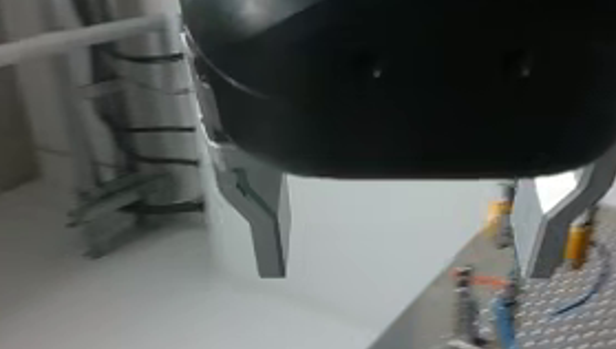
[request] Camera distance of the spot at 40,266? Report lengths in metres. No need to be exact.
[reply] Approx. 2.2 meters
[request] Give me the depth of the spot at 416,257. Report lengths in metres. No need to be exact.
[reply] Approx. 1.6 meters
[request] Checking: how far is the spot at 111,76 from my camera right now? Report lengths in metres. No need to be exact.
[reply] Approx. 2.1 meters
